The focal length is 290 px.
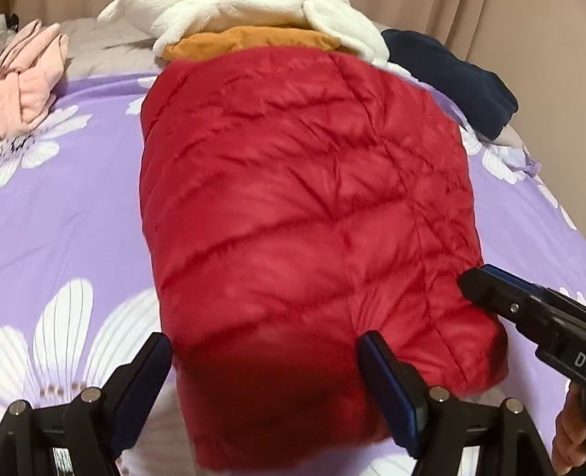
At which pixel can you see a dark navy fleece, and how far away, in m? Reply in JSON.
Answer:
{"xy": [455, 77], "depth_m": 0.455}

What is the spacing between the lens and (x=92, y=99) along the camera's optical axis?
0.37m

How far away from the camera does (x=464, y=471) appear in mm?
129

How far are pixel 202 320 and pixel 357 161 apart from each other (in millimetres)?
98

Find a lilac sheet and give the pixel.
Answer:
[12,255]

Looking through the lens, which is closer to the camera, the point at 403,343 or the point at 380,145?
the point at 403,343

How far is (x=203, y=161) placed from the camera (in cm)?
12.7

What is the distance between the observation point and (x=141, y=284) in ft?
0.62

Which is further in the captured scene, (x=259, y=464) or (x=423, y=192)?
(x=423, y=192)

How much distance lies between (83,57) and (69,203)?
1.377 ft

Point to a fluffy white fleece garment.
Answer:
(241,3)

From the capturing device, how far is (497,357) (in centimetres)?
12.1

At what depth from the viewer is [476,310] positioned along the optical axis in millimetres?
129

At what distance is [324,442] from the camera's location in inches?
3.55

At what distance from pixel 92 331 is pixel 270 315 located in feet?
0.48

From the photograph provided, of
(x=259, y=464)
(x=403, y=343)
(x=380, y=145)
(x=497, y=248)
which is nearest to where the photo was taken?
(x=259, y=464)

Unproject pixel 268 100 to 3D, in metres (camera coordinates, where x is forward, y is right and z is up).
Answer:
(0.137, -0.011, 0.071)

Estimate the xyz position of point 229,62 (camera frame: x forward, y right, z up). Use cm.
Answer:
(15.4, -3.7, 11.1)

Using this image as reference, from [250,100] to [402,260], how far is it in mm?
109

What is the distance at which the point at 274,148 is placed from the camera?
0.414 ft
